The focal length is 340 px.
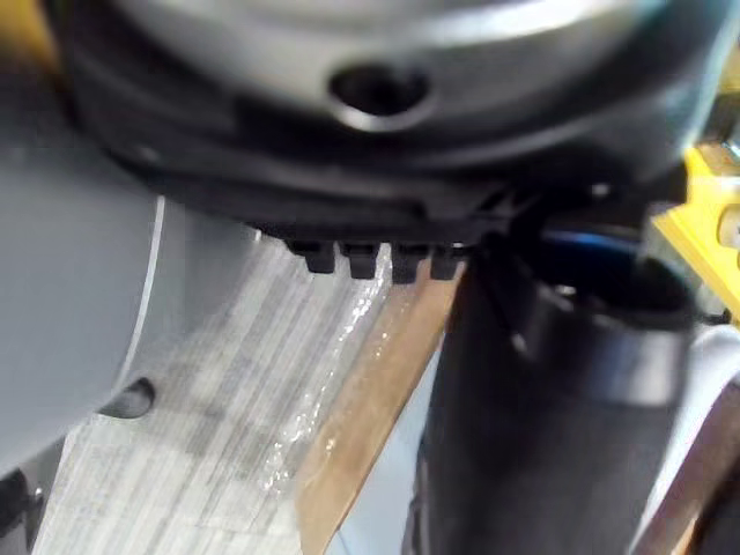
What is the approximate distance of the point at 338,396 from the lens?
78.2 centimetres

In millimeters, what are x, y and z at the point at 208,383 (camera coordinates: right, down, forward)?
(-346, 169, 674)

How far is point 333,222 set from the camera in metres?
0.063

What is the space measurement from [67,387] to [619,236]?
11.3cm

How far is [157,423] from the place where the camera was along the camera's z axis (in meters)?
0.658

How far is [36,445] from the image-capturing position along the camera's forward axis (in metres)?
0.079

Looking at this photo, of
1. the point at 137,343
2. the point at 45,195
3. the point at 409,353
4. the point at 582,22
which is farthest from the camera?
the point at 409,353

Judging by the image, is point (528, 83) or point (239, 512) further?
point (239, 512)

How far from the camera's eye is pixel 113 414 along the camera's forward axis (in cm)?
61.7

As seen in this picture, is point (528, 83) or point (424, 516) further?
point (424, 516)

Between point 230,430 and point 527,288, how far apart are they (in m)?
0.805

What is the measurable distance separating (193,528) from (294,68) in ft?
3.224

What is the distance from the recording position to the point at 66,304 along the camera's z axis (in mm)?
69

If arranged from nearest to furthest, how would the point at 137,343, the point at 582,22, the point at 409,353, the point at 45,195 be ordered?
the point at 582,22
the point at 45,195
the point at 137,343
the point at 409,353

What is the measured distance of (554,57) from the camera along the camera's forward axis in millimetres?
39

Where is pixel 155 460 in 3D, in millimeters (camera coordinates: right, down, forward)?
(-454, 323, 678)

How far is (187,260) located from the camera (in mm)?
101

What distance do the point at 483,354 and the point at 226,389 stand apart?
73.9cm

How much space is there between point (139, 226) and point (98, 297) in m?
0.018

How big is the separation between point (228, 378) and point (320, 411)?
0.218m

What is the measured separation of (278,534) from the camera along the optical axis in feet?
2.795

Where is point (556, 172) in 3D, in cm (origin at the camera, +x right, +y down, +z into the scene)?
(2.5, -1.8, 5.0)
